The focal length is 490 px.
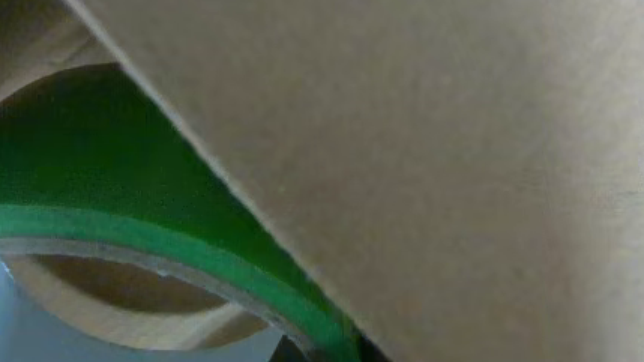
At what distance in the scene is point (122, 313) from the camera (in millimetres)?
138

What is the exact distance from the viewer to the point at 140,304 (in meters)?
0.138

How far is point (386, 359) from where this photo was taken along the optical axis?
0.070 meters

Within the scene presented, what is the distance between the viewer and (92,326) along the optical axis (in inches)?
5.28

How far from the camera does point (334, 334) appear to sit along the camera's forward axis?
3.01 inches

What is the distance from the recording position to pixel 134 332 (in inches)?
5.48
